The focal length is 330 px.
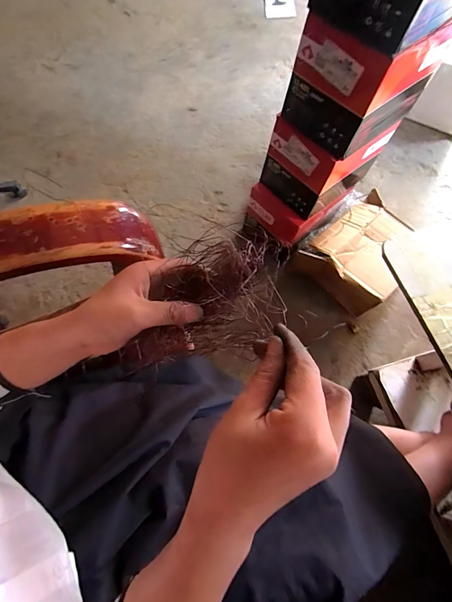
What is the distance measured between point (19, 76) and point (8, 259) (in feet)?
4.731

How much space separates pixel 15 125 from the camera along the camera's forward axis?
3.950 ft

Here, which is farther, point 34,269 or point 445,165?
point 445,165

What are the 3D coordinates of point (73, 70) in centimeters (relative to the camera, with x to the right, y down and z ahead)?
(-63.4, -95.4, 128.4)

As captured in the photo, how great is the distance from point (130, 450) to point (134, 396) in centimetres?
10.2

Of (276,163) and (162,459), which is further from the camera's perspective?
(276,163)

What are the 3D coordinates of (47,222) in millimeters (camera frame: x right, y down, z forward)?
(-230, -101, 399)

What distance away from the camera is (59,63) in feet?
4.278

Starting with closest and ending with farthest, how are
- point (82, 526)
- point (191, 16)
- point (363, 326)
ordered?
point (82, 526) → point (363, 326) → point (191, 16)

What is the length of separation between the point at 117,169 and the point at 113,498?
1.097 meters

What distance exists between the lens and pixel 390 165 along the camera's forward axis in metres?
1.204

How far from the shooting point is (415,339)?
0.994 metres

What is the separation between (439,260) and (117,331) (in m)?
0.561

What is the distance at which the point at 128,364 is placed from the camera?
59.7 cm

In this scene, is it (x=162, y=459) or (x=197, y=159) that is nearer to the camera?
(x=162, y=459)

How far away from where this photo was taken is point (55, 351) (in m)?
0.284

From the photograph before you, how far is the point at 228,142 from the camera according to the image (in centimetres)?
125.4

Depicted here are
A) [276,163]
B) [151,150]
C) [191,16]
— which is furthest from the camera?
[191,16]

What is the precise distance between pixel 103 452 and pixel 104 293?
10.25 inches

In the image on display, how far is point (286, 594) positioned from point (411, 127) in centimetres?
146.3

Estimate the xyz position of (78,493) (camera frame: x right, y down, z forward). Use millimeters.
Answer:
(-180, 233, 385)

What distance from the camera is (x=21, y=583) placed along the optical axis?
0.252 metres

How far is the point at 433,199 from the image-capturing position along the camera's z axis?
1.181 metres
